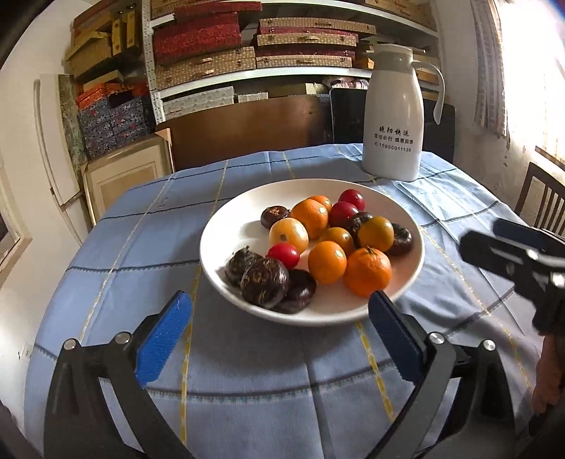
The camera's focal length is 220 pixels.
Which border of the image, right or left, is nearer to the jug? right
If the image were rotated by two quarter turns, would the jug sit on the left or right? left
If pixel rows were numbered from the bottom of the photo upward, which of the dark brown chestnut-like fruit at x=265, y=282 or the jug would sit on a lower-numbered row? the dark brown chestnut-like fruit
